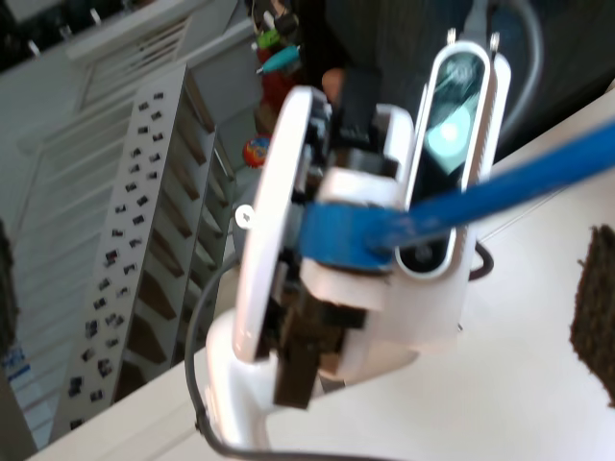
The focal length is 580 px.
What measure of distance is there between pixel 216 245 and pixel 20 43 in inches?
84.06

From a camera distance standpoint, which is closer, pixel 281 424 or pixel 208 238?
pixel 281 424

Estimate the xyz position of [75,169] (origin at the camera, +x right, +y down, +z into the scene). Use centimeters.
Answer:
(-135.1, -33.3, 333.4)

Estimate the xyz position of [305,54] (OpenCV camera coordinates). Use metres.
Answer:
(-0.048, -0.898, 3.028)

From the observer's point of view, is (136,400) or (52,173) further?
(52,173)

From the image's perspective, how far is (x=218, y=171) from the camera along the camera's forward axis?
4.491m

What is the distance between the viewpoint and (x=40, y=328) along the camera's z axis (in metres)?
3.166

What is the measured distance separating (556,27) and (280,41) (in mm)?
2108

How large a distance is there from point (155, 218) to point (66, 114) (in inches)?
30.25

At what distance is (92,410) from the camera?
287.5 centimetres

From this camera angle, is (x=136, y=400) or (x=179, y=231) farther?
(x=179, y=231)

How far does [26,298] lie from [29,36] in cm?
141.3

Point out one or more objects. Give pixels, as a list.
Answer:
- cable (519, 177)

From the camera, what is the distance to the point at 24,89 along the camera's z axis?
3340mm

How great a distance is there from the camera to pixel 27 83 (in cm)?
334.7

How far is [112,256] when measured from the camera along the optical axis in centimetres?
325.3

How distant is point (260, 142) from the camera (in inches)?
159.52

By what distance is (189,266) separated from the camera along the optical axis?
4.097 m
